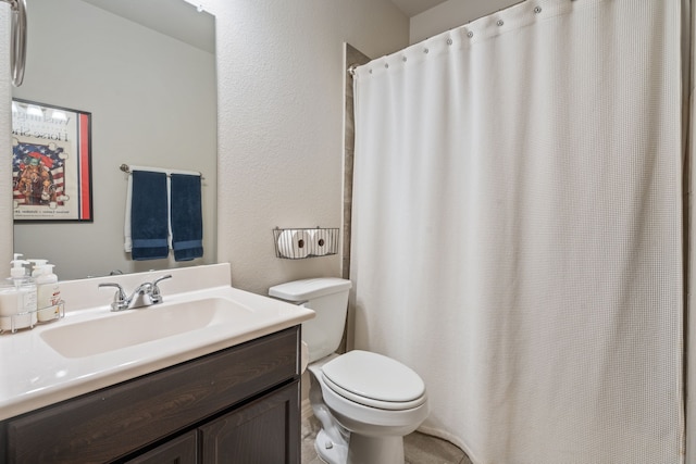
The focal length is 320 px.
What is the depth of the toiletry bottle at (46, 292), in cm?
85.8
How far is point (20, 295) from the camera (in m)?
0.804
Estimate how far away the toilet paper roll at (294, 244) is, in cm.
150.8
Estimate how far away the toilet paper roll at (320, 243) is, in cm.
164.6
